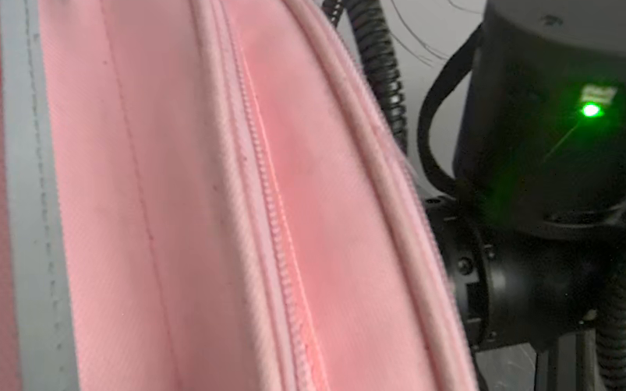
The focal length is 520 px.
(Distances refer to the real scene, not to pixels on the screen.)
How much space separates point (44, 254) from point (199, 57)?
0.164 ft

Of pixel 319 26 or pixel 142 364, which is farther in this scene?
pixel 319 26

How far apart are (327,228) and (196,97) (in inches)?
1.50

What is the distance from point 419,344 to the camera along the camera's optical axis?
4.02 inches

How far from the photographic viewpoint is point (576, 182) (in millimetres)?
143

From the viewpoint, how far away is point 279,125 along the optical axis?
11.6 centimetres

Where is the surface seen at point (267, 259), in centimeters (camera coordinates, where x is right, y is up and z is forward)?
(-0.9, -1.1, 9.6)

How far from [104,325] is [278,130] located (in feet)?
0.171

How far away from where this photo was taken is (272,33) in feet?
0.408

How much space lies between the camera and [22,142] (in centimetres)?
10.9

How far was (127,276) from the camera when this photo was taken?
0.345ft

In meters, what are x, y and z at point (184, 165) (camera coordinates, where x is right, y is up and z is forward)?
(-0.027, 0.006, 0.108)

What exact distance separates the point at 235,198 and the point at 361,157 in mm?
30

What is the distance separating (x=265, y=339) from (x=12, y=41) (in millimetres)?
91

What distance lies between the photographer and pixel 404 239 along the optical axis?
4.17 inches

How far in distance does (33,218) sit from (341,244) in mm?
63

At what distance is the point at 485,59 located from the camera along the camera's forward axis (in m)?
0.146

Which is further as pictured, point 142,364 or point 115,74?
point 115,74

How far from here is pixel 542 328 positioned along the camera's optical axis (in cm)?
17.3

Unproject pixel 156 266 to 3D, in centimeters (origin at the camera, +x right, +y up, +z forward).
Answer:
(-3.3, -1.4, 10.8)
